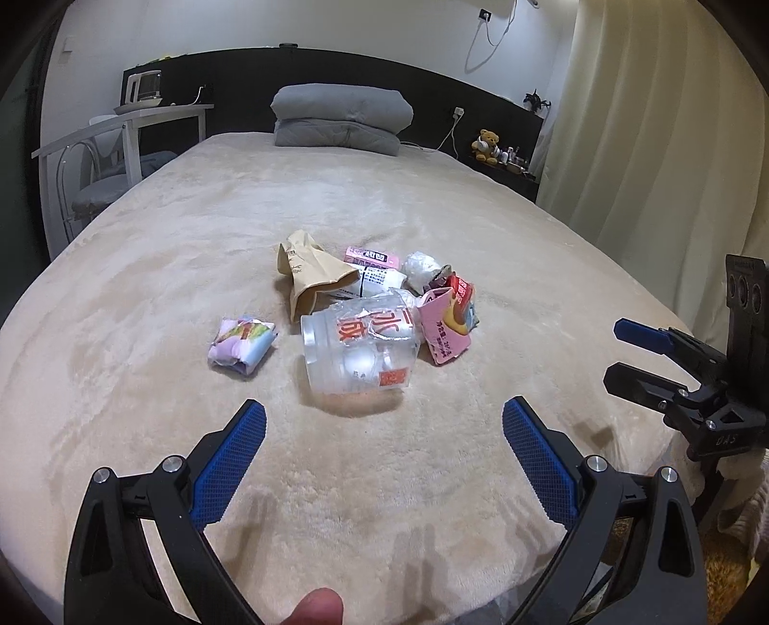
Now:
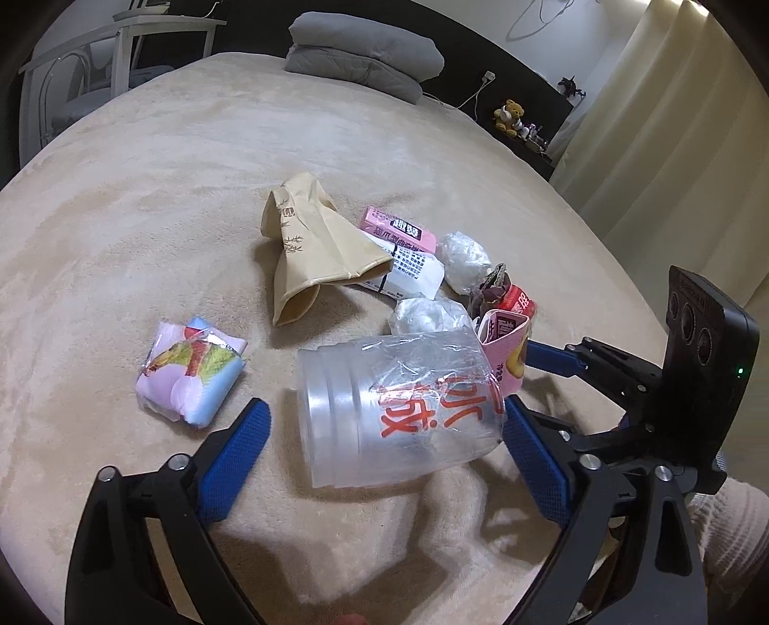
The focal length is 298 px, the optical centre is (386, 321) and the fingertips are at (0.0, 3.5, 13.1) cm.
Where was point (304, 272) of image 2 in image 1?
[304, 282]
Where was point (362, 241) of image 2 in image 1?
[338, 263]
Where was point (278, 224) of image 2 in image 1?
[287, 261]
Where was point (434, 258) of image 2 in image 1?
[396, 271]
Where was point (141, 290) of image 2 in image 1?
[205, 307]
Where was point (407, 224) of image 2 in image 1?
[376, 253]
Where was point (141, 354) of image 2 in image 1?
[210, 338]
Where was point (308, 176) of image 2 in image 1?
[301, 231]
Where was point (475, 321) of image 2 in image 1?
[418, 298]
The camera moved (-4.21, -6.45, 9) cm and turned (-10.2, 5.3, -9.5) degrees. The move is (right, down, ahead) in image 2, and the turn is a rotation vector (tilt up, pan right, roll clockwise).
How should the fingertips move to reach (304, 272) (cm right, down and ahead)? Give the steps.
Same point in image 1: (304, 282)
Lens distortion: small
Corrected for the turn = (304, 282) rotated by (10.2, -5.3, 9.5) degrees = (282, 208)
Disparity in y = 208 − 272 = -64 px
Pixels from centre = 208 − 321 = -113 px
Depth = (focal length × move down − pixels from centre × move ahead) ÷ disparity = (298 × (-6.45) − (-113) × 9) ÷ (-64) = (-1922.1 − (-1017)) ÷ (-64) = -905.1 ÷ (-64) = 14.1 cm
Right of the camera = (x − centre x) × depth ÷ focal length = (304 − 386) × 14.1 ÷ 298 = -3.9 cm
Down from the camera = (y − centre y) × depth ÷ focal length = (272 − 321) × 14.1 ÷ 298 = -2.3 cm
Offset = (right, down, depth) − fingertips = (-3.9, -2.3, 14.1) − (0.0, 3.5, 13.1) = (-3.9, -5.8, 1.0) cm
Between the fingers? no
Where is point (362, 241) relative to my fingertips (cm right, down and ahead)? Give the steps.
Same point in image 1: (338, 263)
Lens distortion: small
Corrected for the turn = (338, 263) rotated by (10.2, -5.3, 9.5) degrees = (321, 194)
Disparity in y = 194 − 241 = -47 px
Pixels from centre = 194 − 321 = -127 px
Depth = (focal length × move down − pixels from centre × move ahead) ÷ disparity = (298 × (-6.45) − (-127) × 9) ÷ (-47) = (-1922.1 − (-1143)) ÷ (-47) = -779.1 ÷ (-47) = 16.6 cm
Right of the camera = (x − centre x) × depth ÷ focal length = (362 − 386) × 16.6 ÷ 298 = -1.3 cm
Down from the camera = (y − centre y) × depth ÷ focal length = (241 − 321) × 16.6 ÷ 298 = -4.5 cm
Offset = (right, down, depth) − fingertips = (-1.3, -4.5, 16.6) − (0.0, 3.5, 13.1) = (-1.3, -8.0, 3.5) cm
Between the fingers? no
